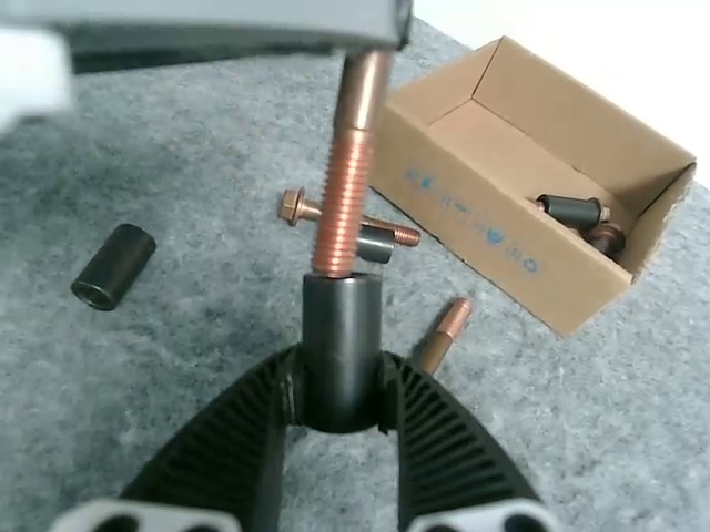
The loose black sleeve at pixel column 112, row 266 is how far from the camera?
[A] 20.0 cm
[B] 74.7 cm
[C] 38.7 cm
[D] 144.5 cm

A

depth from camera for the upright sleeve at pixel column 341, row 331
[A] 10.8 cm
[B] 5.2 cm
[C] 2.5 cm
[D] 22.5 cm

A

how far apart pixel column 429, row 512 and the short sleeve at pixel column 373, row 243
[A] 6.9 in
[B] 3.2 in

A

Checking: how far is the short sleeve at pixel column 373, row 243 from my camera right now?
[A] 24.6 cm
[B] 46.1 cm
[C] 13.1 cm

A

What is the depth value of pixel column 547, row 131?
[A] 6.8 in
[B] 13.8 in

B

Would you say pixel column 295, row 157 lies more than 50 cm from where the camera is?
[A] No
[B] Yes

A

